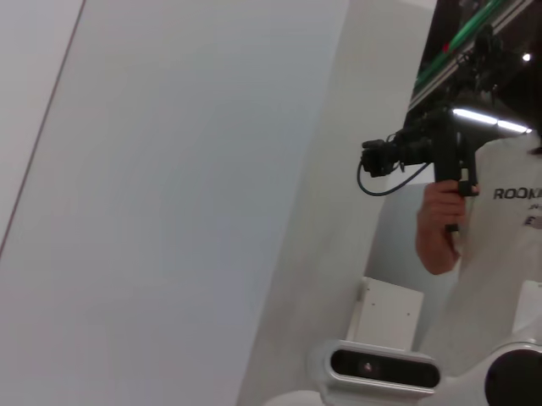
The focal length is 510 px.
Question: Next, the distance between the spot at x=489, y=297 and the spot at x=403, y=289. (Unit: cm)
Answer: My estimate is 78.7 centimetres.

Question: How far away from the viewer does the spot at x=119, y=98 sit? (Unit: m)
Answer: It's roughly 0.753 metres from the lens.

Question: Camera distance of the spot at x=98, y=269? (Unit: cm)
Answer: 74.4 centimetres, roughly.

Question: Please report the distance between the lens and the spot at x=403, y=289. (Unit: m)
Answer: About 1.765 metres.

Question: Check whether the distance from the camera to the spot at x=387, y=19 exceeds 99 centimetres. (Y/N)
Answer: Y

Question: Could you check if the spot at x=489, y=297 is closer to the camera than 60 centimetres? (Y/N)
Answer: N

